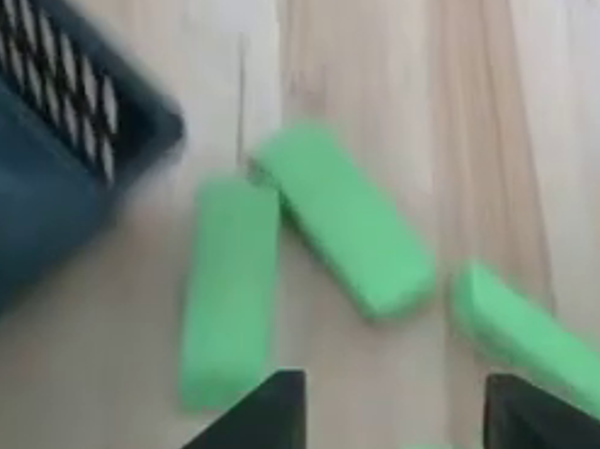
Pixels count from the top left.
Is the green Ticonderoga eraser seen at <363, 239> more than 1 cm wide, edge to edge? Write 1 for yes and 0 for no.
1
